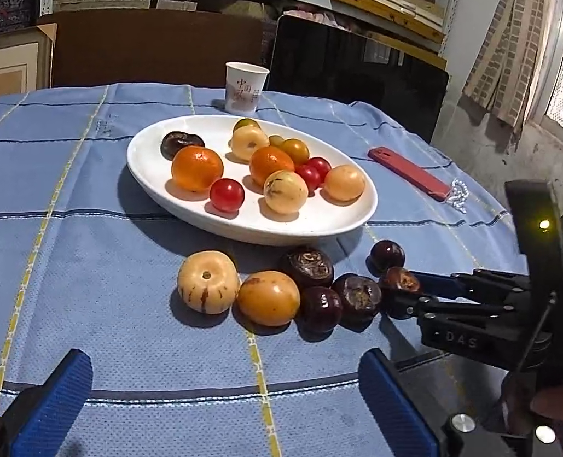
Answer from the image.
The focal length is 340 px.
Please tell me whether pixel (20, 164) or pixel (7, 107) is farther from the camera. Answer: pixel (7, 107)
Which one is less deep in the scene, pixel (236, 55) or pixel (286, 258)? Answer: pixel (286, 258)
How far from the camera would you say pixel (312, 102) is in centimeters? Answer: 72.1
